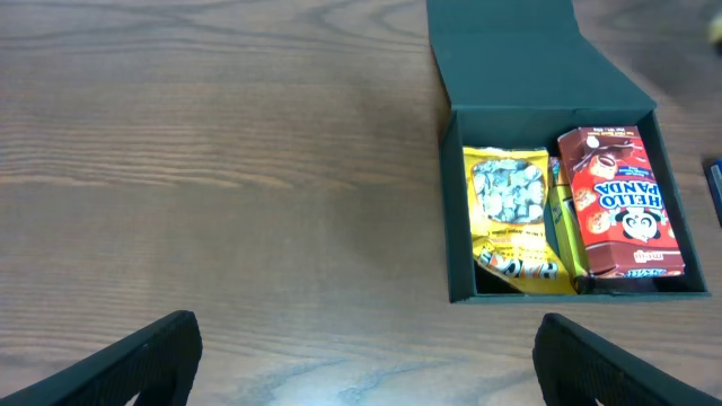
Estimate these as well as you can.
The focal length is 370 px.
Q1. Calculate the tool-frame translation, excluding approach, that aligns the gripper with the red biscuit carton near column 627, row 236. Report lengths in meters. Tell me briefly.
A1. It's 0.227m to the right and 0.090m down.

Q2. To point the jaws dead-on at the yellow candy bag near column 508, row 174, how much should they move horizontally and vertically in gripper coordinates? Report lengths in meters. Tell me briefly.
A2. You'd move 0.150m to the right and 0.068m down.

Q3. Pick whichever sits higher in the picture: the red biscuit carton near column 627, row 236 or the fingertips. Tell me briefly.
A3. The red biscuit carton near column 627, row 236 is higher in the picture.

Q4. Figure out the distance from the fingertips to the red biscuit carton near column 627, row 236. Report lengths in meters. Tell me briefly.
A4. Distance is 0.314m.

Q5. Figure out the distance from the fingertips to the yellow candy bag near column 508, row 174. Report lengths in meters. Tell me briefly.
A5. Distance is 0.330m.

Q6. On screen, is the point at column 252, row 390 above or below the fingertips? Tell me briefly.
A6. In the camera image, the point at column 252, row 390 is below the fingertips.

